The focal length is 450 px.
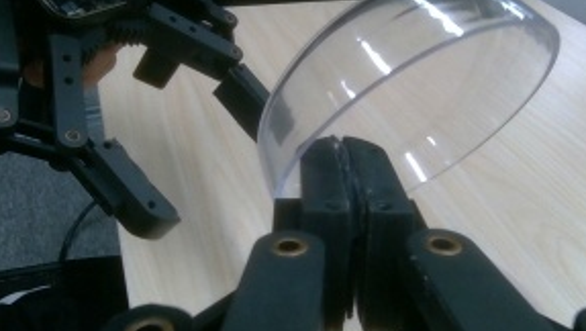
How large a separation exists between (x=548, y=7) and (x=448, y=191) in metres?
0.473

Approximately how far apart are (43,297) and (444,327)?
393mm

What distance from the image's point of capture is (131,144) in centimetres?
31.2

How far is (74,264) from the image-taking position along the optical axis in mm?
441

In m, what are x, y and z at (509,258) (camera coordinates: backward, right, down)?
(-0.275, 0.134, 0.057)

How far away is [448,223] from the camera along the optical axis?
291 mm

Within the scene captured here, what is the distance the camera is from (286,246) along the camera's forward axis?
71 mm

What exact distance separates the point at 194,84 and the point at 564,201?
301 millimetres

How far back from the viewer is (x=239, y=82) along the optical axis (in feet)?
0.716

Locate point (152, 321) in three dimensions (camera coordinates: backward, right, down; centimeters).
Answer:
(-5.7, -1.8, 2.0)

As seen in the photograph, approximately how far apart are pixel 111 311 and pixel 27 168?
99.3cm

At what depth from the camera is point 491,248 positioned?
0.280m

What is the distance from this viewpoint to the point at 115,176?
0.160 meters

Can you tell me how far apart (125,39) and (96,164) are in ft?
0.222

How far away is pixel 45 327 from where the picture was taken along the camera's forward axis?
33.4cm

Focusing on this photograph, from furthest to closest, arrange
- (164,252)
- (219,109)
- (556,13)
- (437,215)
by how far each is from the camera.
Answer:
1. (556,13)
2. (219,109)
3. (437,215)
4. (164,252)

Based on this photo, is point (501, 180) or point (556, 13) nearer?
point (501, 180)

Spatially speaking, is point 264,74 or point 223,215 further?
point 264,74

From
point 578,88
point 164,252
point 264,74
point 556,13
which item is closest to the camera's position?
point 164,252

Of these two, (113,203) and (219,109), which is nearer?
(113,203)

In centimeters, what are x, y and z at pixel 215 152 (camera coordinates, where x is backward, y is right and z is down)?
(-31.6, -5.5, -1.0)

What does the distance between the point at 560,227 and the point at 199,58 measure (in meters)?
0.261

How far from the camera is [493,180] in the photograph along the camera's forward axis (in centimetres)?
32.8
